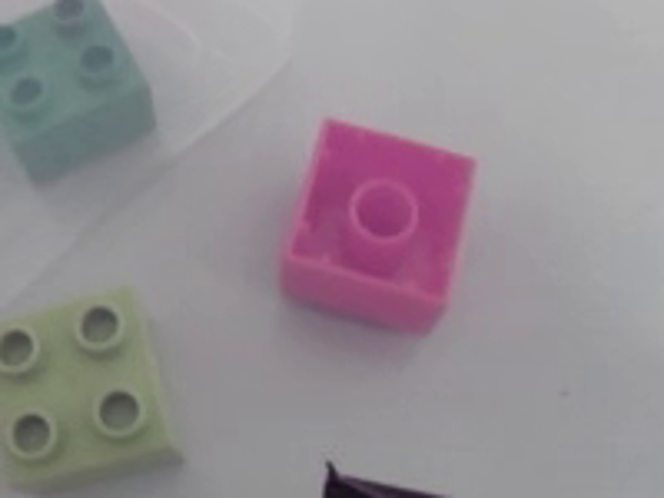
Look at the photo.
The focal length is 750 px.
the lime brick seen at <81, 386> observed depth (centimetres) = 12.6
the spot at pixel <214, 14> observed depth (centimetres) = 18.2
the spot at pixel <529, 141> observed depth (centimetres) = 17.5
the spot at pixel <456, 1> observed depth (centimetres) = 19.0
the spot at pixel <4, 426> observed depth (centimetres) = 12.0
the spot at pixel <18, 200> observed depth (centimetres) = 15.9
